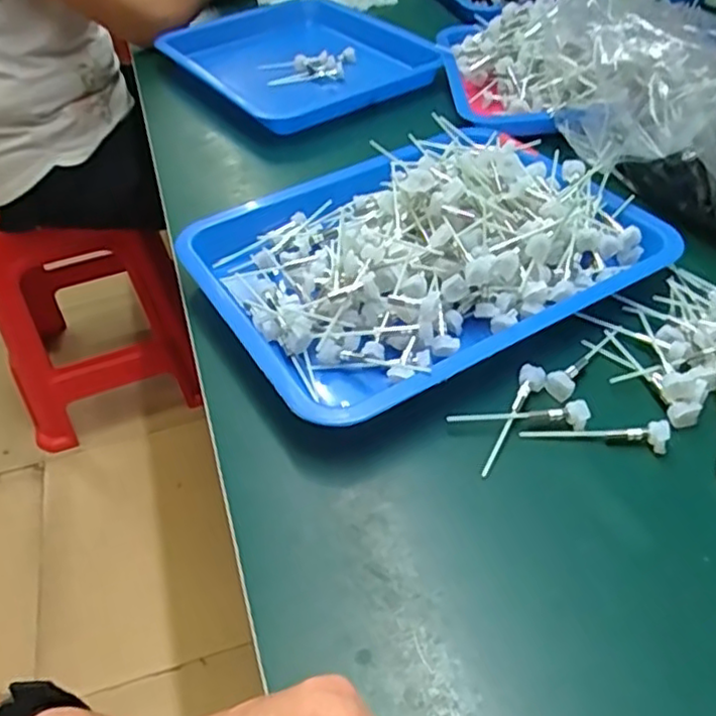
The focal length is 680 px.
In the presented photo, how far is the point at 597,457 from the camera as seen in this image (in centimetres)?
41.5

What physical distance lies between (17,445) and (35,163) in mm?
644

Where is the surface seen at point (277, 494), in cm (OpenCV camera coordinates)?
(-4.8, 8.2, 40.5)

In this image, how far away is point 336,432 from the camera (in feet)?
1.43

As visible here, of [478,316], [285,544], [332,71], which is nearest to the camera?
[285,544]

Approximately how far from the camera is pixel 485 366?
46.9cm

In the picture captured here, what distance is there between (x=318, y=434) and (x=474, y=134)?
0.40 m

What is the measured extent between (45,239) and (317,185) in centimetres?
75.4

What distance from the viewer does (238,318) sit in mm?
490

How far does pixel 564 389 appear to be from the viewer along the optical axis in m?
0.44

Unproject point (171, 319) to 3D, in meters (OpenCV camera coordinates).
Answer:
(-0.373, -0.078, 1.354)

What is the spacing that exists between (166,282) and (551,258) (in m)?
0.93

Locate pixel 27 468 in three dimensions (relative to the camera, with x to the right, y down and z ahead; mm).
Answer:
(-686, 229, 1404)

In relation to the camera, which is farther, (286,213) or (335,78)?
(335,78)

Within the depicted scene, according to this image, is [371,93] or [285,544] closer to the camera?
[285,544]

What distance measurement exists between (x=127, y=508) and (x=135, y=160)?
69.1 cm

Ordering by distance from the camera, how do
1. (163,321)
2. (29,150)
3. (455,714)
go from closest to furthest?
(455,714) < (29,150) < (163,321)

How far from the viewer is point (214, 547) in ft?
4.46

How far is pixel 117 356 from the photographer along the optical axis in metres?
1.36

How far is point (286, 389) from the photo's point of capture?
42.6cm

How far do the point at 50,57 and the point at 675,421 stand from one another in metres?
0.99

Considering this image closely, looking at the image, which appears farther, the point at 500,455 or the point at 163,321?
the point at 163,321

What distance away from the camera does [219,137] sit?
2.437ft
